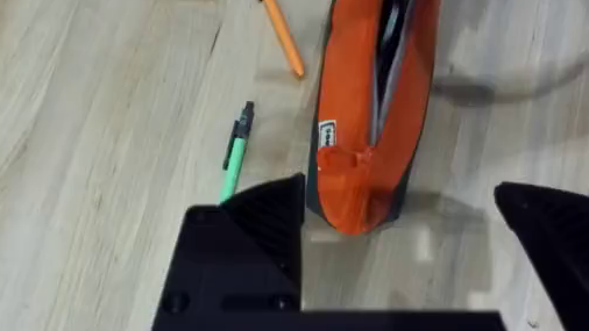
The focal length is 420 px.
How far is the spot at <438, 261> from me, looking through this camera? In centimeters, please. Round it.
About 34 cm.
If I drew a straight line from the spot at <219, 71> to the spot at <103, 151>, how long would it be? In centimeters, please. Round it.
Around 12 cm.
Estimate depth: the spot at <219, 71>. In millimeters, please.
It's 381 mm away.
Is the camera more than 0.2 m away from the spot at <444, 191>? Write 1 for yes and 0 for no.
1
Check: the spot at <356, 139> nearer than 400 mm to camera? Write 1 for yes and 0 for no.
1
